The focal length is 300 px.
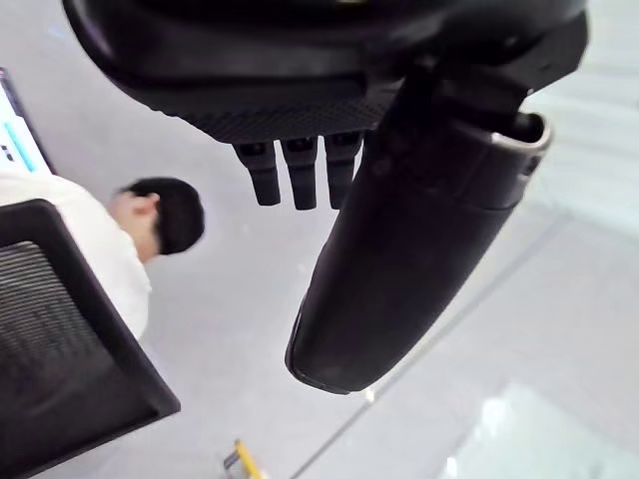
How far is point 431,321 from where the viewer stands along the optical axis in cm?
7.3

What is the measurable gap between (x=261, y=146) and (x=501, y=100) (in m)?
0.094

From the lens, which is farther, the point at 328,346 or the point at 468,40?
the point at 328,346

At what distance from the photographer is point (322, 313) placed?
0.257 ft

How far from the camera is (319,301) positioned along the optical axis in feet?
0.259

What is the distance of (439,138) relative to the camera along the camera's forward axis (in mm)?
47

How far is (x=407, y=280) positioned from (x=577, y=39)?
0.159ft

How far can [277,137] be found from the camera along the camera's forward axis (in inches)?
3.18

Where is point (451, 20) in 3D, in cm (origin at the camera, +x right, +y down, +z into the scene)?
(1.6, -3.2, 4.2)

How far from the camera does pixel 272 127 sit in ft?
0.243

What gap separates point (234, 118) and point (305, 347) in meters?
0.061

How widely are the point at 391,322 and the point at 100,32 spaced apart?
72 mm

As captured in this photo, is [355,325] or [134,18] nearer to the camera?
[134,18]

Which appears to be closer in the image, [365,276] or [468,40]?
[468,40]

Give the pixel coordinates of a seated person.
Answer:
[131,240]

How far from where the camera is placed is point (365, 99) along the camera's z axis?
5.9cm

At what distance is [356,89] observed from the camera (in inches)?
2.14

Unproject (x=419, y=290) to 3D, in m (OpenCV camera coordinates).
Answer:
(0.018, 0.008, 0.063)
